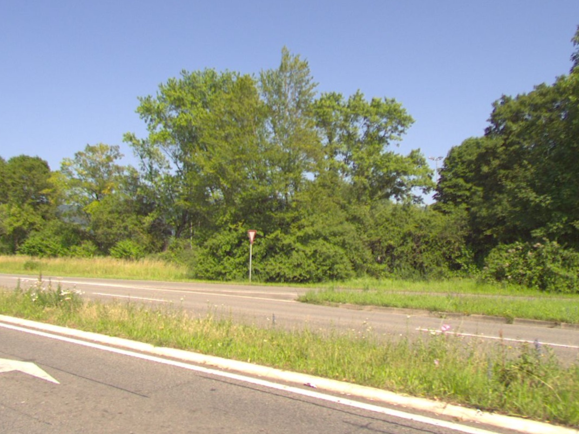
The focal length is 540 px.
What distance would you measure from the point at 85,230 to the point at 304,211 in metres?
35.4

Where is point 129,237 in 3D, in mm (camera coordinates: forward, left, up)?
(53519, 16120, -1973)

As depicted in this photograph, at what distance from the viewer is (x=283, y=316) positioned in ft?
40.6

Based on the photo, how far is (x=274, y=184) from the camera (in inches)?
1200

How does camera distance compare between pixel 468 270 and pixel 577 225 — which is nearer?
pixel 577 225

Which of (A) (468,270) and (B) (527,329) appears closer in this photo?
(B) (527,329)

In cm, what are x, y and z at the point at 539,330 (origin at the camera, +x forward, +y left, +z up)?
(1166, -528, -233)

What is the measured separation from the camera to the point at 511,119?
3438 cm

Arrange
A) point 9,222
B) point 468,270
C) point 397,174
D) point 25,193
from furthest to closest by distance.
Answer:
point 25,193, point 9,222, point 397,174, point 468,270

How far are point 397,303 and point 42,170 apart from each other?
6815 cm

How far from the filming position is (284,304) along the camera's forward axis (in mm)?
16582

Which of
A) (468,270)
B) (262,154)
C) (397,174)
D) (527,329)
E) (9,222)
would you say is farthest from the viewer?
(9,222)

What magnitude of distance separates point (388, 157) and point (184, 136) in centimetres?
1668

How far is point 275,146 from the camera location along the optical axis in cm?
3165

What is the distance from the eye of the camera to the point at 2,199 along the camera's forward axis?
66.8 meters

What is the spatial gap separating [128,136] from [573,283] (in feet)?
129

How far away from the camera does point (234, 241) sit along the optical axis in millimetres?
28993

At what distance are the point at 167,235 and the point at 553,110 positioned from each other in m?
38.0

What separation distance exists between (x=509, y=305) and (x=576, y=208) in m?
12.2

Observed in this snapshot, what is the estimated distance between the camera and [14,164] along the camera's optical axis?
235 ft

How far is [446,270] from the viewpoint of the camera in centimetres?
3559

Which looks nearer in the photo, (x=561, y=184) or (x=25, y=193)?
(x=561, y=184)

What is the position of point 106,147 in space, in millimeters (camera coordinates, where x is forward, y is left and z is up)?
(57569, 19823, 7326)
